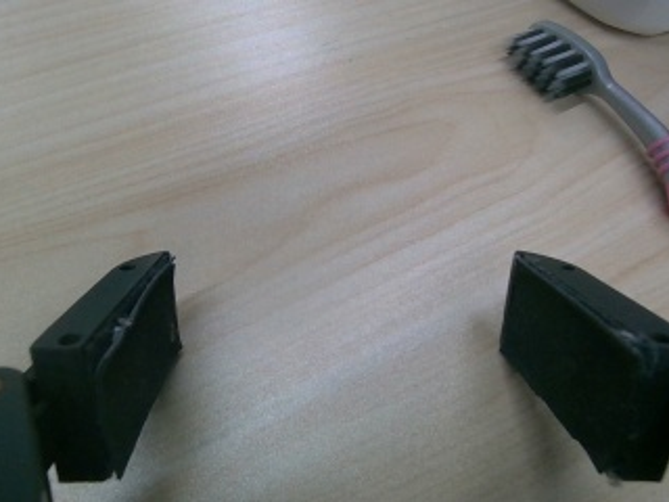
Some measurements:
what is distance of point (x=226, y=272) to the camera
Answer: around 4.4 inches
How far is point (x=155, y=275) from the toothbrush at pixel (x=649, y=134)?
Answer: around 5.5 inches
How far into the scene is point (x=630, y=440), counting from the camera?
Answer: around 2.6 inches
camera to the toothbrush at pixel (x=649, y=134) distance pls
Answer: around 5.4 inches
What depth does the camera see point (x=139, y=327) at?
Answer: around 2.8 inches
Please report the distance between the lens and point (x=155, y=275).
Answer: around 3.1 inches
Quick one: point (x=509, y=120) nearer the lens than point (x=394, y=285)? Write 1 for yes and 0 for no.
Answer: 0
